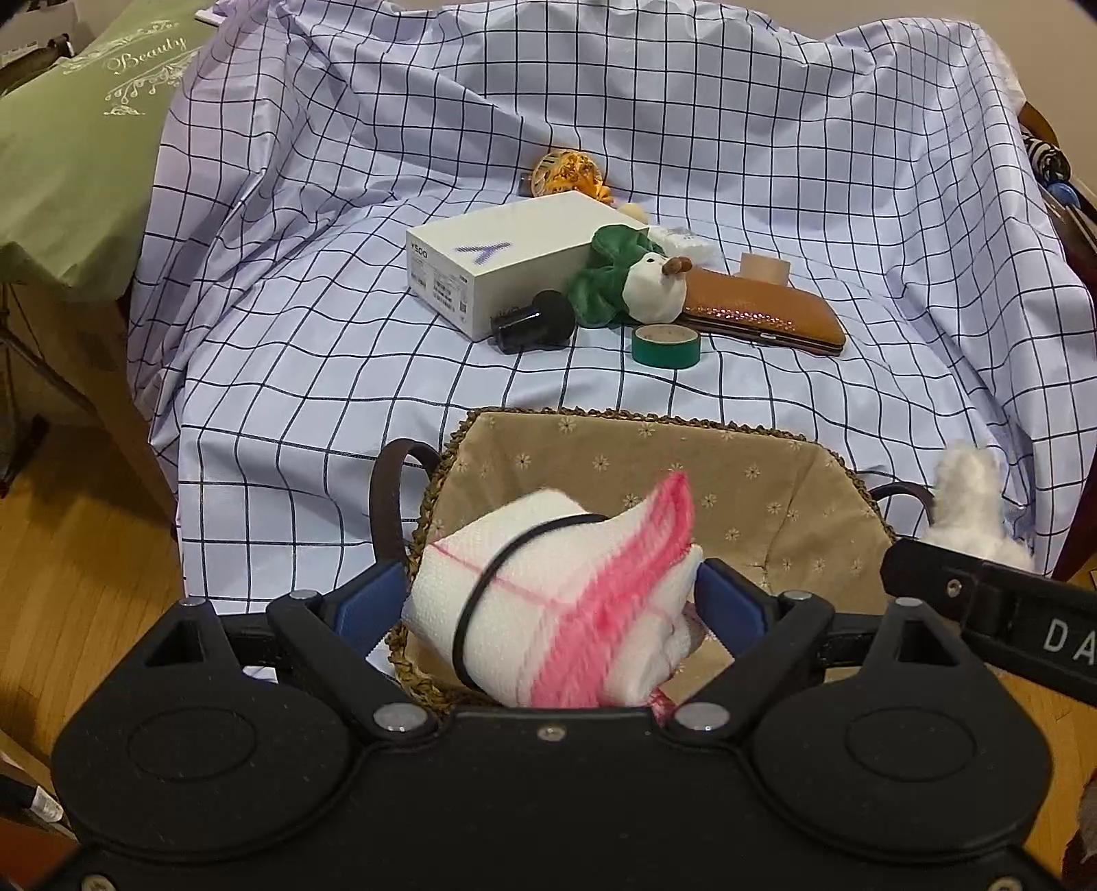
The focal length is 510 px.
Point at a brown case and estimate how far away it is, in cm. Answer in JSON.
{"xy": [762, 312], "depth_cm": 38.0}
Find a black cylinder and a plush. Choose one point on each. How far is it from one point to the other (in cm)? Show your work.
Black cylinder: pixel (535, 330), depth ≈ 33.9 cm
Plush: pixel (967, 501), depth ≈ 12.4 cm
Difference across the image ≈ 17.5 cm
Depth difference = 33.9 - 12.4 = 21.5 cm
Distance = √(difference across the image² + depth difference²) = √(17.5² + 21.5²) = 27.7 cm
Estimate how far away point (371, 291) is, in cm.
38.8
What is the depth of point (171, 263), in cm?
31.8
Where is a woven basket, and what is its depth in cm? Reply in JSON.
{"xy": [755, 473], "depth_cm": 30.2}
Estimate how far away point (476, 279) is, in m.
0.312
